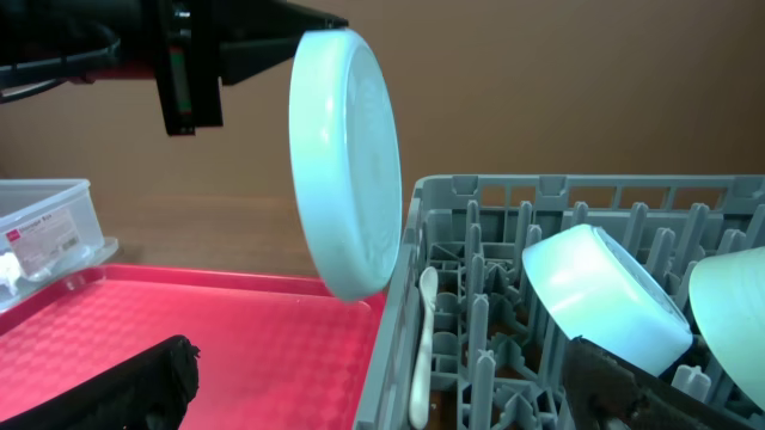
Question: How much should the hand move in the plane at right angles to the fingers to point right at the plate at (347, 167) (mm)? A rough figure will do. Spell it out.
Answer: Left: sixteen millimetres and up: twelve millimetres.

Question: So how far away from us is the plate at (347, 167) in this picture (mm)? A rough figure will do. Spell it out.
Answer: One hundred ninety-three millimetres.

